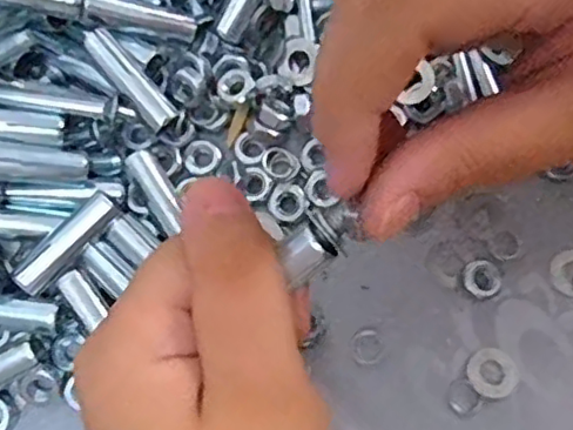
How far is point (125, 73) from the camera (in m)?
0.230
